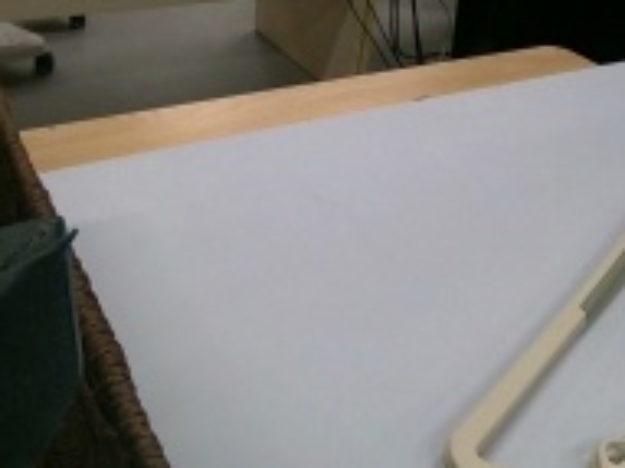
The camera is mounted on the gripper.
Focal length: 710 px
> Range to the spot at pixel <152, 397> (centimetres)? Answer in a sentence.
The distance from the camera to the spot at pixel <152, 397> is 32.4 centimetres.
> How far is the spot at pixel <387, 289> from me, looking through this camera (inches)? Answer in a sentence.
From the lens, the spot at pixel <387, 289> is about 15.7 inches away.
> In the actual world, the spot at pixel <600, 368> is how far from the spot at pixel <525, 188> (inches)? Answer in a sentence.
The vector from the spot at pixel <600, 368> to the spot at pixel <525, 188> has a length of 6.7 inches.
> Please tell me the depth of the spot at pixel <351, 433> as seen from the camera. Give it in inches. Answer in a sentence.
The spot at pixel <351, 433> is at a depth of 12.5 inches.
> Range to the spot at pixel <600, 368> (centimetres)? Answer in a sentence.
The distance between the lens and the spot at pixel <600, 368> is 36.3 centimetres.
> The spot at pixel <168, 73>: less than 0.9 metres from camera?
No.
